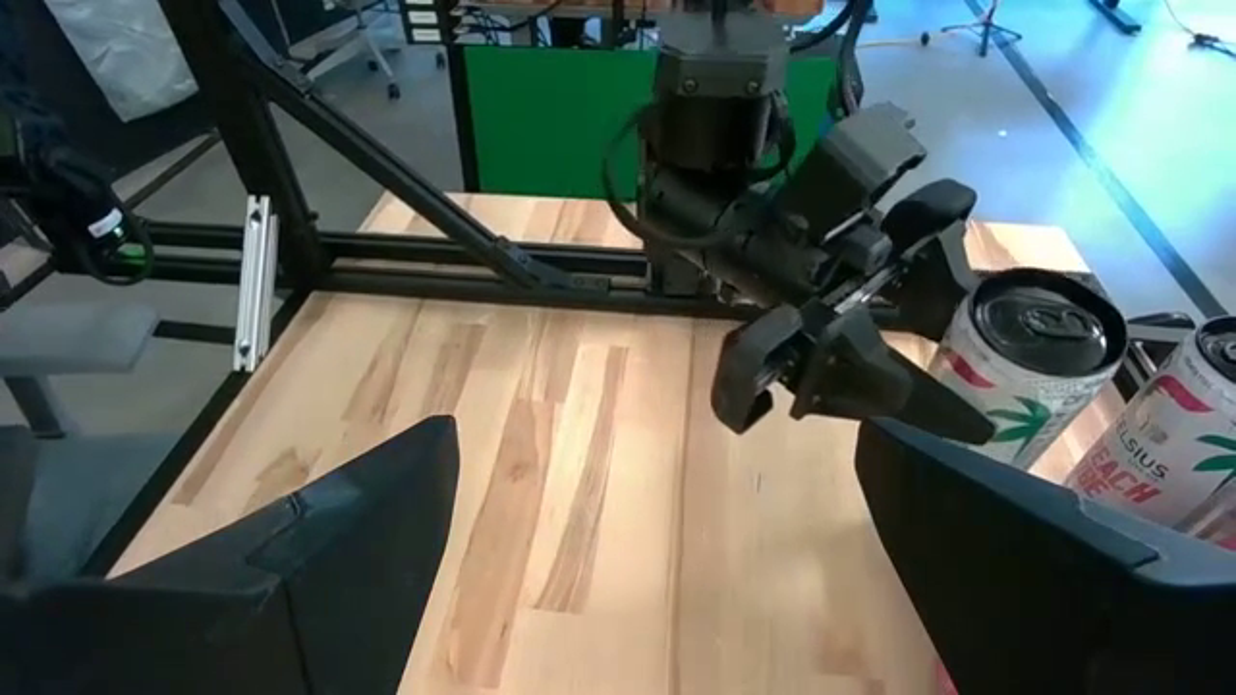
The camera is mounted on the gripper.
Any idea how wide the can at (x=1036, y=338) is?
Just about 5.8 centimeters.

Say the depth of the can at (x=1036, y=338).
I'd estimate 23.6 centimeters.

